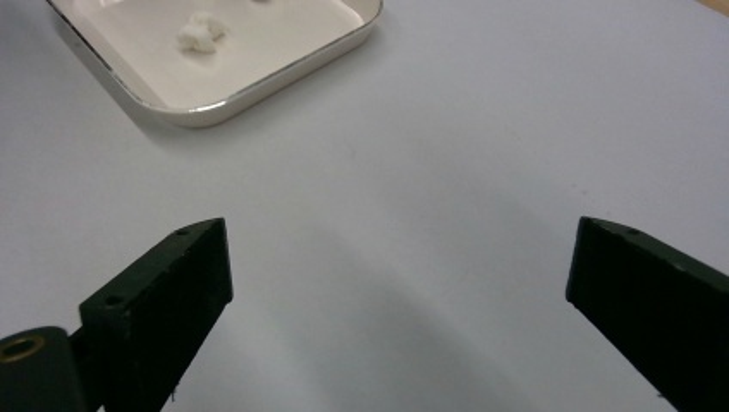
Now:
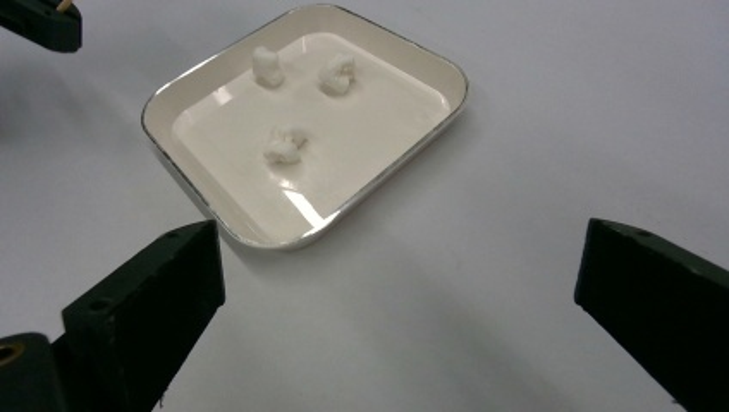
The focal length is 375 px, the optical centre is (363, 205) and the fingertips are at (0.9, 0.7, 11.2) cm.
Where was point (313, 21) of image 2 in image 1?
out of view
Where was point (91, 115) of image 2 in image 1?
out of view
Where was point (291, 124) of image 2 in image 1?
[209, 14]
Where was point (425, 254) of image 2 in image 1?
[324, 143]
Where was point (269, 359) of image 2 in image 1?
[163, 217]
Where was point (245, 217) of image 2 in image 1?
[148, 90]
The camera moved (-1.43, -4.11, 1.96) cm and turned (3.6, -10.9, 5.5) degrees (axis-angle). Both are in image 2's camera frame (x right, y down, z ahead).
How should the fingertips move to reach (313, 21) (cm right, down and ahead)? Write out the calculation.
In image 1: out of view, so can't triangulate
Estimated depth: about 26.4 cm
Right of the camera = (x - centre x) * depth / focal length = (313 - 363) * 26.4 / 375 = -3.5 cm
Down from the camera = (y - centre y) * depth / focal length = (21 - 205) * 26.4 / 375 = -13.0 cm
From the fingertips = (right, down, depth) - fingertips = (-3.5, -13.0, 26.4) - (0.9, 0.7, 11.2) = (-4.4, -13.7, 15.2) cm
Between the fingers? no
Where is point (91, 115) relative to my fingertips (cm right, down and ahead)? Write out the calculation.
In image 1: out of view, so can't triangulate
Estimated depth: about 25.1 cm
Right of the camera: about -18.4 cm
Down from the camera: about -6.1 cm
From the fingertips = (right, down, depth) - fingertips = (-18.4, -6.1, 25.1) - (0.9, 0.7, 11.2) = (-19.3, -6.8, 13.9) cm
Between the fingers? no
